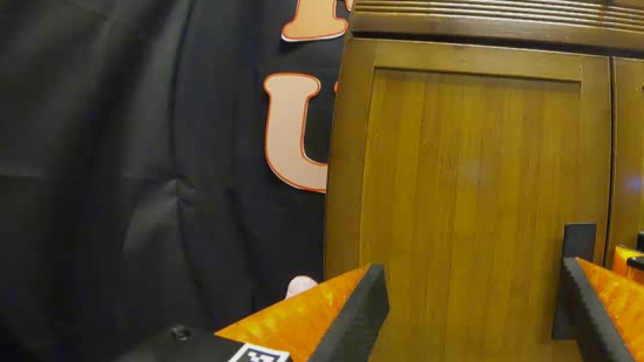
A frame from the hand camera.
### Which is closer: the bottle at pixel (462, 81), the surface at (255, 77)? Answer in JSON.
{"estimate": null}

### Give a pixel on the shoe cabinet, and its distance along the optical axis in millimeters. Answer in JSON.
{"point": [547, 21], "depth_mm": 291}

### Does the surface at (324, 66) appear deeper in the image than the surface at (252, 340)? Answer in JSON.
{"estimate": true}

